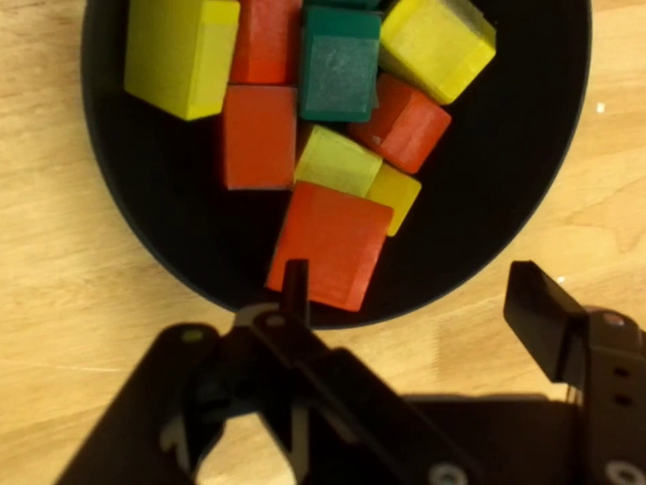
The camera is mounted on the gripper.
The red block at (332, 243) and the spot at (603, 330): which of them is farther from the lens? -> The red block at (332, 243).
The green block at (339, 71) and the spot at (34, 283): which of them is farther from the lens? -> The spot at (34, 283).
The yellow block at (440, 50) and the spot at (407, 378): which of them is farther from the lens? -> The spot at (407, 378).
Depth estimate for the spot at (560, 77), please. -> 189 mm.
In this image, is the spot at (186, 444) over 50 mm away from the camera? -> Yes.
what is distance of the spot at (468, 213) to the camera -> 216 mm.
